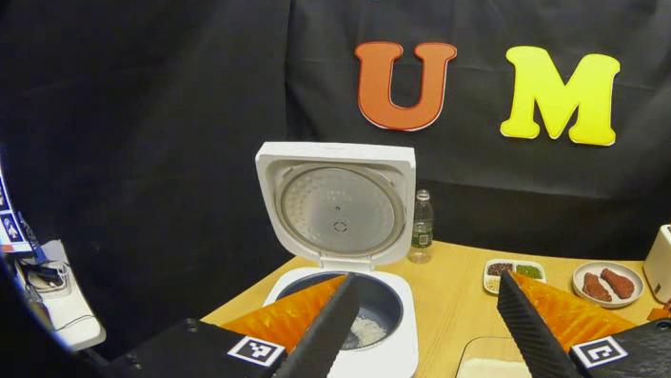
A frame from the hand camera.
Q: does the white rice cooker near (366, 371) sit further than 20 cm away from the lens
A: yes
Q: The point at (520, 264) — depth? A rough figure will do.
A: 70 cm
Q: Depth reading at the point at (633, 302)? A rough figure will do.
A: 42 cm
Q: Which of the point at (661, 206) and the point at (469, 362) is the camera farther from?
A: the point at (661, 206)
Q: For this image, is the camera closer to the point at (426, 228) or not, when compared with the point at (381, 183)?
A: no
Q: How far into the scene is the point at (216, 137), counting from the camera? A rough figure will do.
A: 94 cm
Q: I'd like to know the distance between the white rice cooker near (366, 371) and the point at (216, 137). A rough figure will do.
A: 87 cm
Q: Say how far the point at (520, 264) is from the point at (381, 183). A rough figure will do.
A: 55 cm
